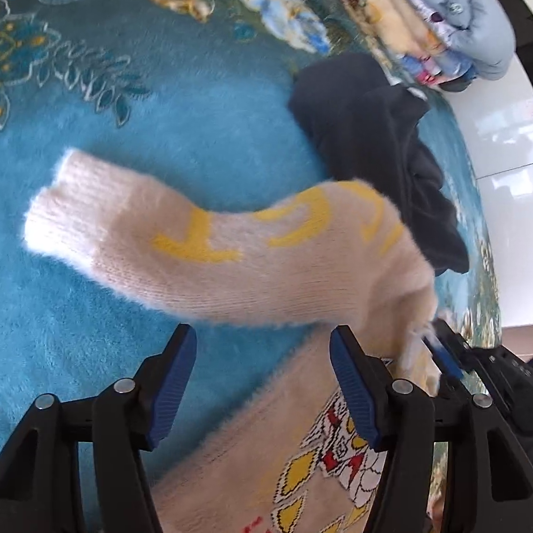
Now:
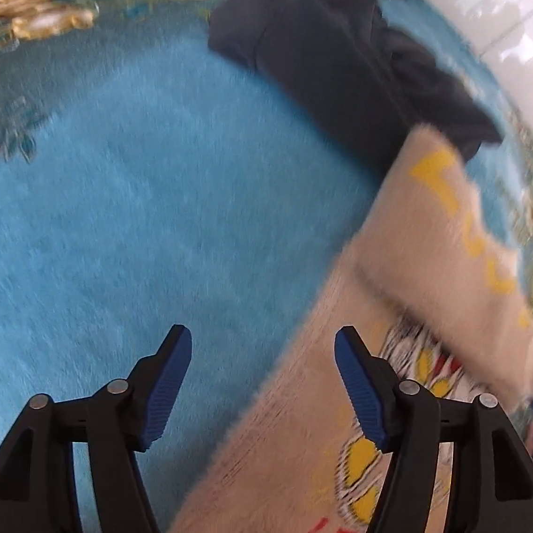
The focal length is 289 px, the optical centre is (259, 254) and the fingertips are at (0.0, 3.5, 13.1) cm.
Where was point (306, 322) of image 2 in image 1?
[293, 357]
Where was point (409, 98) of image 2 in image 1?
[414, 213]
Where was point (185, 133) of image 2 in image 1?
[252, 175]
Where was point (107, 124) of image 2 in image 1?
[197, 132]
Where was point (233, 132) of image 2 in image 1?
[285, 191]
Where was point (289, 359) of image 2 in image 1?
[276, 380]
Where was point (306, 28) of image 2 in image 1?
[370, 130]
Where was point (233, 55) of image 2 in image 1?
[305, 124]
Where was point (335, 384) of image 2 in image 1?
[301, 407]
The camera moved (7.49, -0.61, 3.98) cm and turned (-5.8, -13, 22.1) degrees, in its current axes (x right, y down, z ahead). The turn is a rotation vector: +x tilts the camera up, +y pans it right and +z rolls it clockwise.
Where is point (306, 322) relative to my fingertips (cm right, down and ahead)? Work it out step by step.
In image 1: (293, 357)
Lens distortion: small
With the camera's turn undone = (293, 357) rotated by (5.8, 13, -22.1) degrees = (392, 298)
Shift in x = 392 - 306 = 86 px
Pixels from centre = 392 - 259 = 133 px
Depth = (focal length * move right - pixels from centre * move ahead) / shift = (289 * 7.49 - 133 * 3.98) / 86 = (2164.61 - 529.34) / 86 = 1635.27 / 86 = 19.0 cm
Right of the camera: about 3.2 cm
Down from the camera: about 4.6 cm
Offset = (right, down, depth) - fingertips = (3.2, 4.6, 19.0) - (0.0, 3.5, 13.1) = (3.2, 1.1, 5.9) cm
Would closing now pinch that exact spot? no
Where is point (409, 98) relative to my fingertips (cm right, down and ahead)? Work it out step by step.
In image 1: (414, 213)
Lens distortion: too large to triangulate
Depth by eye: about 23.5 cm
Right of the camera: about 15.3 cm
Down from the camera: about -16.0 cm
Offset = (right, down, depth) - fingertips = (15.3, -16.0, 23.5) - (0.0, 3.5, 13.1) = (15.3, -19.5, 10.4) cm
Would closing now pinch that exact spot? no
